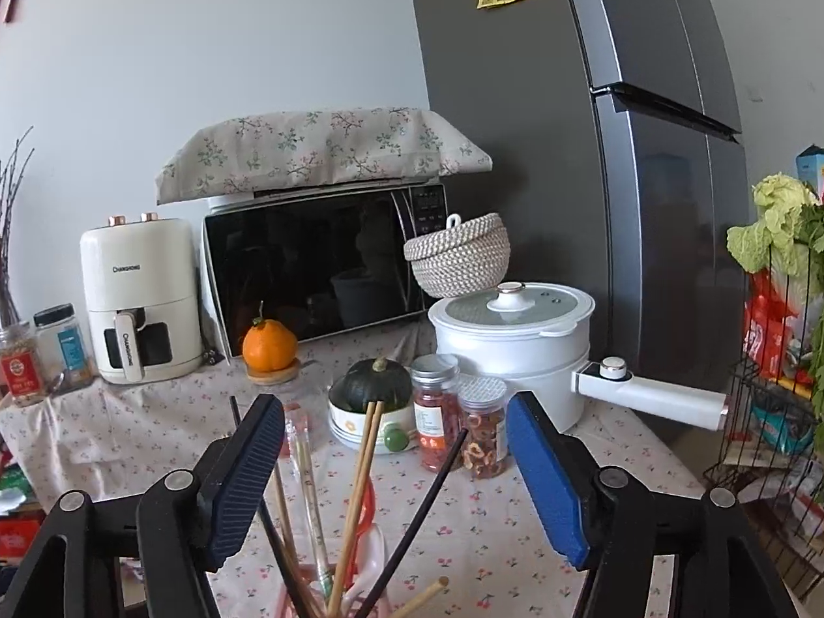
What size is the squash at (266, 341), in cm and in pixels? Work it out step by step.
Actual size ≈ 7.6 cm
Edge pixels: (247, 331), (295, 356)
Size in pixels = √((295 - 247)² + (356 - 331)²) = 54 px
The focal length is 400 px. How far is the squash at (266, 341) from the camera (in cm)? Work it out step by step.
Distance = focal length × actual size / size in pixels = 400 × 7.6 / 54 = 56.3 cm
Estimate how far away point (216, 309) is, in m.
0.622
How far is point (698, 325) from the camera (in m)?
0.749
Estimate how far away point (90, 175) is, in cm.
70.3
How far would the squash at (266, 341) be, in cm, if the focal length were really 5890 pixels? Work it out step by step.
Distance = focal length × actual size / size in pixels = 5890 × 7.6 / 54 = 829.0 cm
